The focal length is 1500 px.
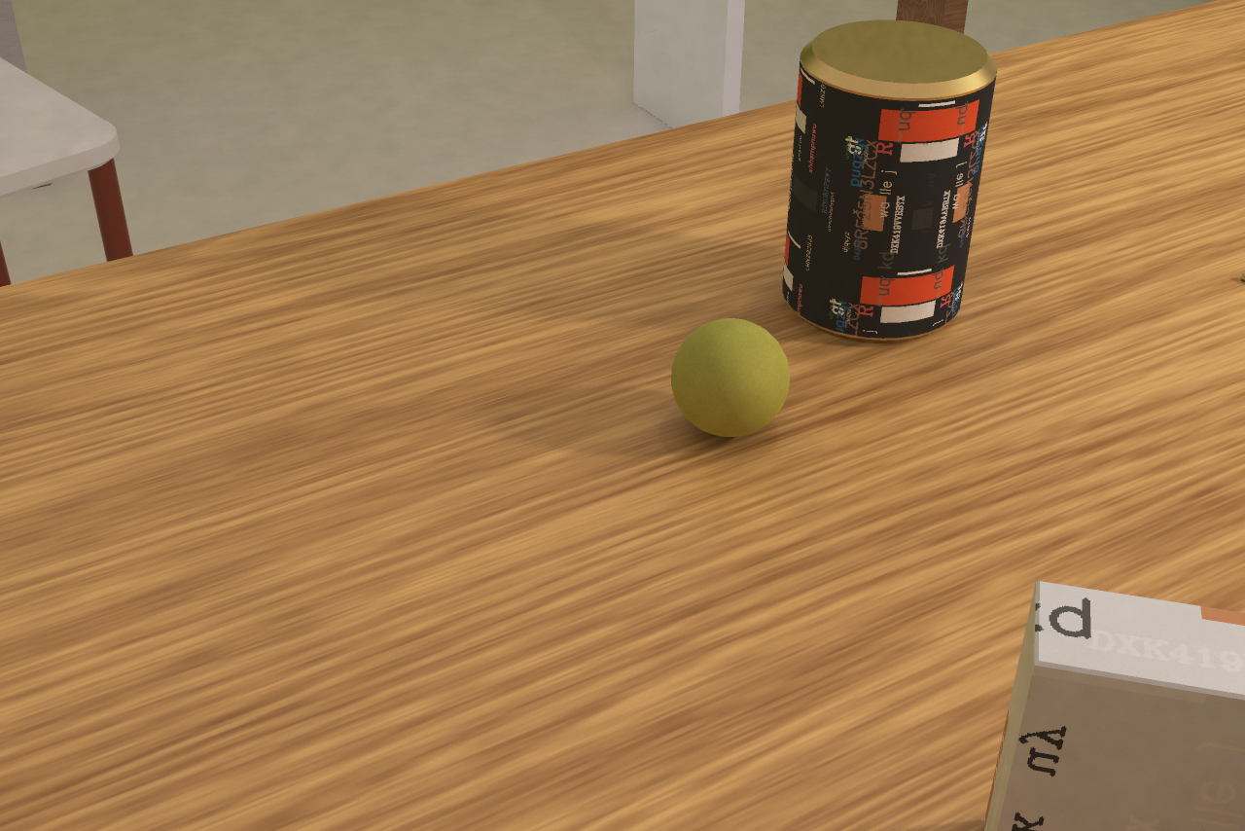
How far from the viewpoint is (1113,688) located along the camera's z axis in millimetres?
329

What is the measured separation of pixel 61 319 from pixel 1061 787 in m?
0.442

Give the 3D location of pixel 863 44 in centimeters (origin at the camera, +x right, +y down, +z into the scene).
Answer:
(9.2, -14.2, 57.1)

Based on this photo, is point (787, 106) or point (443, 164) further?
point (443, 164)

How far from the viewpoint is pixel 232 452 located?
1.759ft

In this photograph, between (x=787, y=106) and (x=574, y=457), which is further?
(x=787, y=106)

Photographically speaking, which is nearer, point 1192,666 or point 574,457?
point 1192,666

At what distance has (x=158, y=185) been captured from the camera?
245.8cm

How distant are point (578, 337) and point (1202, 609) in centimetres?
30.9

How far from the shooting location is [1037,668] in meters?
0.331

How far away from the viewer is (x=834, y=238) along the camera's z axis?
1.898 ft

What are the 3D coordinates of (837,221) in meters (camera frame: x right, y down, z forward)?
(0.083, -0.074, 0.574)

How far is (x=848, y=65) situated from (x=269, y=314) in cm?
25.3

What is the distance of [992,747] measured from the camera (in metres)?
0.422

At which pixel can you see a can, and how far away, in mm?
(885,177), 556 mm

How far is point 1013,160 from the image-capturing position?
74.6cm

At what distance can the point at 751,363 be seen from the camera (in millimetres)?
520

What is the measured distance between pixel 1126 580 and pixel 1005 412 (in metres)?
0.098
